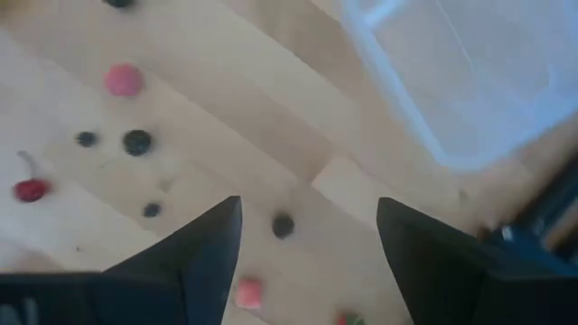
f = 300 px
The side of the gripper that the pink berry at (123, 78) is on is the left.
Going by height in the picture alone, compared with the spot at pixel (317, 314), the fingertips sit higher.
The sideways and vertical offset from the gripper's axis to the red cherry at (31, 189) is 26.6 cm to the left and 7.0 cm down.
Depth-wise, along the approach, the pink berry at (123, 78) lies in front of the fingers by 18.4 cm.
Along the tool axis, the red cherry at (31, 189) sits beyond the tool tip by 16.4 cm.
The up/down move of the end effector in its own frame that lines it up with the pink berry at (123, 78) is 3.4 cm up.
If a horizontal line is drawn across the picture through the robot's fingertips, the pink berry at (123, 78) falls above it.
